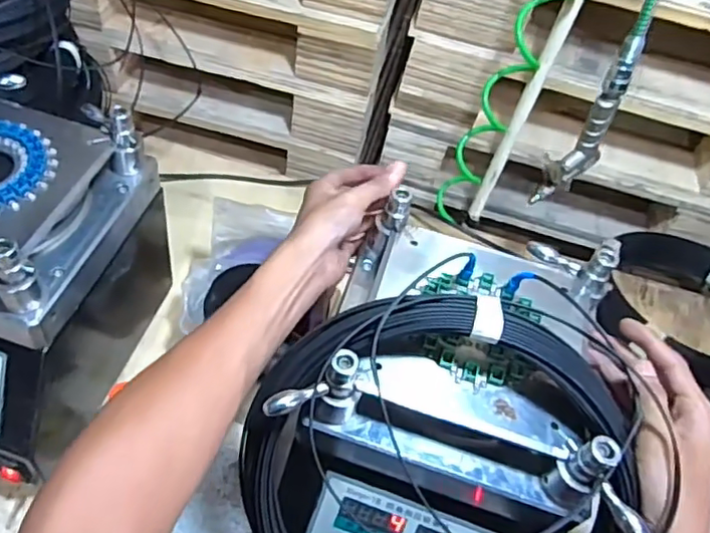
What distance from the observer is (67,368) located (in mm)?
666

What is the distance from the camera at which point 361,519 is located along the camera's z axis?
49.1 centimetres

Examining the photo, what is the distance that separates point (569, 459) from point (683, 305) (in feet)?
1.929

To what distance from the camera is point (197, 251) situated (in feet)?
2.708

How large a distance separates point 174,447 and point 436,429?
19.9cm

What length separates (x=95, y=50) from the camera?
982mm

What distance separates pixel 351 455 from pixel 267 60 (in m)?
0.688

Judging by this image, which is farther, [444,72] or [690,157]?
[690,157]

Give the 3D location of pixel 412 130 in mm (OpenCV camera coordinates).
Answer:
(87, -211, 964)

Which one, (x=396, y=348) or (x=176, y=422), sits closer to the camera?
(x=176, y=422)

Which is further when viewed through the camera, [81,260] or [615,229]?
[615,229]

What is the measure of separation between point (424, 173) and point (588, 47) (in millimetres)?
290

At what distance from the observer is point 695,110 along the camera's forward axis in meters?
0.824

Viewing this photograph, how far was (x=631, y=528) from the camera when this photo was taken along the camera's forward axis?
401 mm

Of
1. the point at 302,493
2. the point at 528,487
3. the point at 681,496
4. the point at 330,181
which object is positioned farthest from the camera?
the point at 330,181

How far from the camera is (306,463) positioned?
0.494 m

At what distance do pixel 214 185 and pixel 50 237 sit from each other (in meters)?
0.442

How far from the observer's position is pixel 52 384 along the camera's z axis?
2.129ft

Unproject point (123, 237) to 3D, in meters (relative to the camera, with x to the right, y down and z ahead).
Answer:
(-0.227, -0.029, 0.580)

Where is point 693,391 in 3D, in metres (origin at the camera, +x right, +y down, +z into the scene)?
(0.236, 0.088, 0.447)

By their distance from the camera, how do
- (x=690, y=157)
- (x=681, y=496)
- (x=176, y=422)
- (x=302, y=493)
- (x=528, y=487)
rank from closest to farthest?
(x=176, y=422) → (x=681, y=496) → (x=528, y=487) → (x=302, y=493) → (x=690, y=157)

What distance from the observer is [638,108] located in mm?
843

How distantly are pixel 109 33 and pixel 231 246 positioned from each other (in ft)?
1.695
